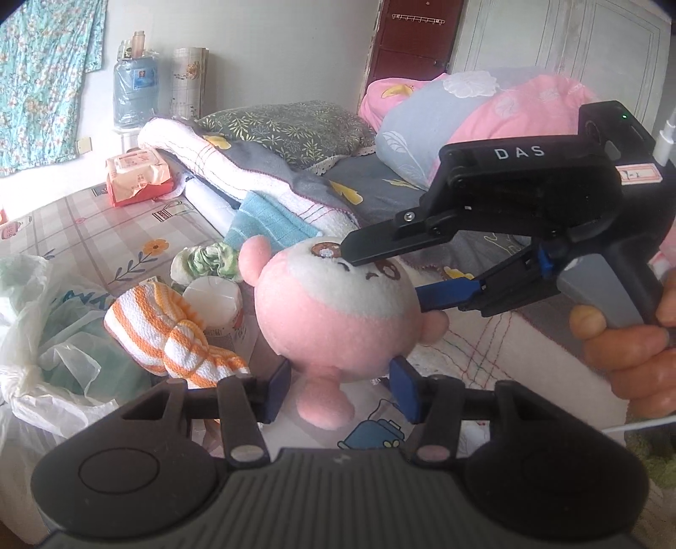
Tell me the distance from the camera to the point at (110, 279).
30.0 cm
What's the range from the camera to the pink quilt @ (507, 101)?
40.3 cm
Could you estimate how far the leaf-print pillow @ (292, 126) is from the camera?
54.7 cm
What's the straight distance from the pink quilt @ (507, 101) over to the dark red door @ (414, 42)?
243.6 cm
How far from the camera would you say the dark red door @ (414, 42) is?
203.2 cm
I want to know how far the checked flower sheet @ (105, 228) is from the camera.
37.4 cm
